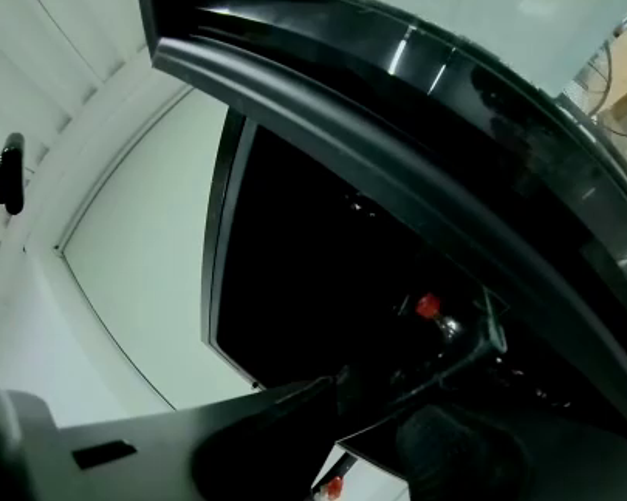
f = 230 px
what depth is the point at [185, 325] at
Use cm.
About 104.0 cm.

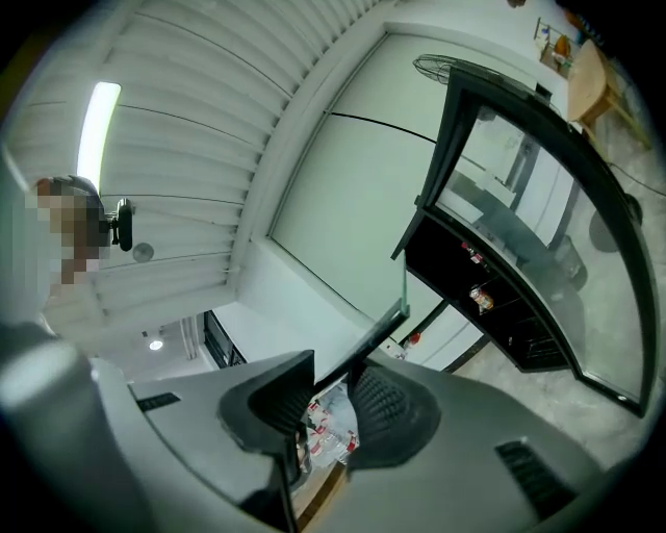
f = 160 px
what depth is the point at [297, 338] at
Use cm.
About 182.8 cm.

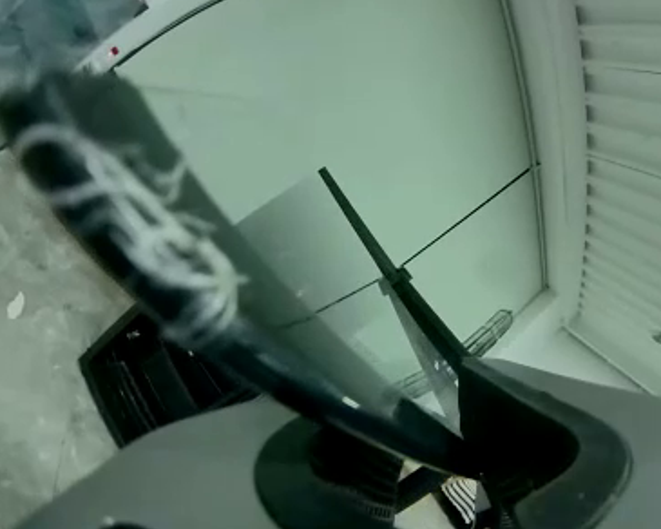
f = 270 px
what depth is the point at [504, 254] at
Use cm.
About 214.0 cm.

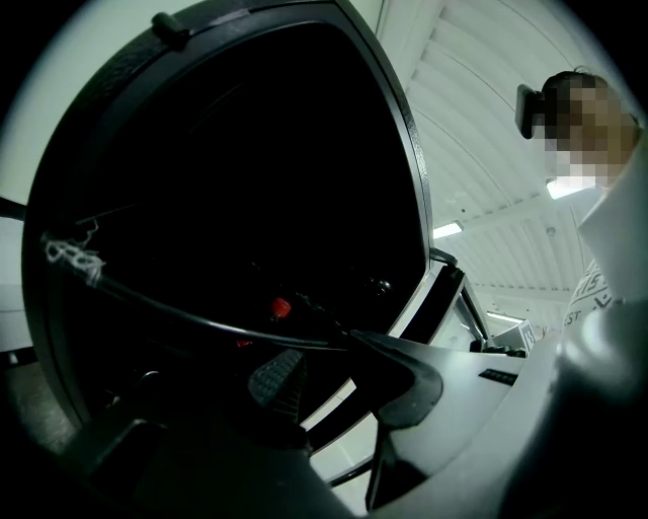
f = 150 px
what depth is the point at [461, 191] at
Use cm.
About 167.0 cm.

